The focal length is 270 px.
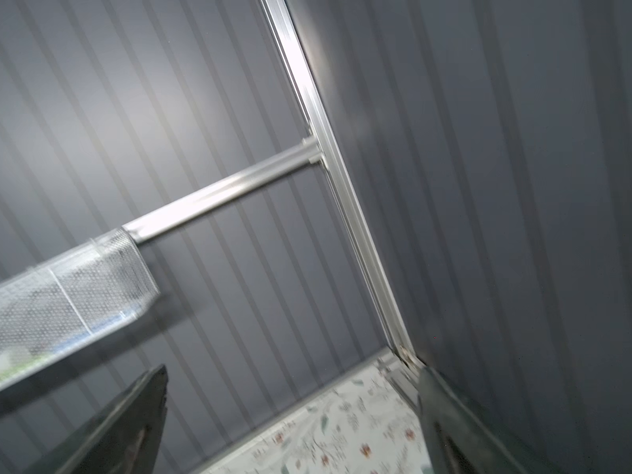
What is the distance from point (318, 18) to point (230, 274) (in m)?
0.432

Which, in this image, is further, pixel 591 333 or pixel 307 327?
pixel 307 327

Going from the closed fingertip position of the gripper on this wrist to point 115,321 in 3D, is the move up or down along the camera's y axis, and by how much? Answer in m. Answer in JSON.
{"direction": "down", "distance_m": 0.065}

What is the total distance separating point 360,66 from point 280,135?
209 millimetres

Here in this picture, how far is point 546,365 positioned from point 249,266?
0.443m

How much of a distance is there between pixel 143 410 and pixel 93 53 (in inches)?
22.54

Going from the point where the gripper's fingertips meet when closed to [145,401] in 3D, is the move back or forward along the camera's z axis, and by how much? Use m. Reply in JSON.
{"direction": "back", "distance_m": 0.021}

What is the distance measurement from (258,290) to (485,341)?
0.381m

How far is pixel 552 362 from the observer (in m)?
0.277

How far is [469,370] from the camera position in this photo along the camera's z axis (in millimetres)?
422

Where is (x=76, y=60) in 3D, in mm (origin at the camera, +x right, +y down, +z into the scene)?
(-396, -272, 405)

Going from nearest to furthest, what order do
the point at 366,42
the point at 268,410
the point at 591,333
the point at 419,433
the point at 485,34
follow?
the point at 485,34
the point at 591,333
the point at 366,42
the point at 419,433
the point at 268,410

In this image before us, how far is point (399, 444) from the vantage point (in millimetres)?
438

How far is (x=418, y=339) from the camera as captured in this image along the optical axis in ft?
1.824

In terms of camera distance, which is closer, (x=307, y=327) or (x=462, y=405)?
(x=462, y=405)

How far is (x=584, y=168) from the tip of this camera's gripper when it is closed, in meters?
0.224

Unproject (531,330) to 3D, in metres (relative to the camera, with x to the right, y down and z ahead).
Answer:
(0.214, 0.087, 0.285)

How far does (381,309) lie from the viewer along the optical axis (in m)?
0.622

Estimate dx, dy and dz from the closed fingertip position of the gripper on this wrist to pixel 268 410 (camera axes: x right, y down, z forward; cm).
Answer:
(-10.1, 30.9, 49.1)

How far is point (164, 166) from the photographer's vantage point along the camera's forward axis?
46.2 centimetres

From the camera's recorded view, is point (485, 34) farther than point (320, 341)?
No

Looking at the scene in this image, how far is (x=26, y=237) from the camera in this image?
1.358ft

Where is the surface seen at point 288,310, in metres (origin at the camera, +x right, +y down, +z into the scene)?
(-0.062, 0.145, 0.567)

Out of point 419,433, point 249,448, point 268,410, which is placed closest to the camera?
point 419,433

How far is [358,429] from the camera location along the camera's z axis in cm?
48.2

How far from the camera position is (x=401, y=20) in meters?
0.267

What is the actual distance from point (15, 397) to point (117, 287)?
12.69 inches
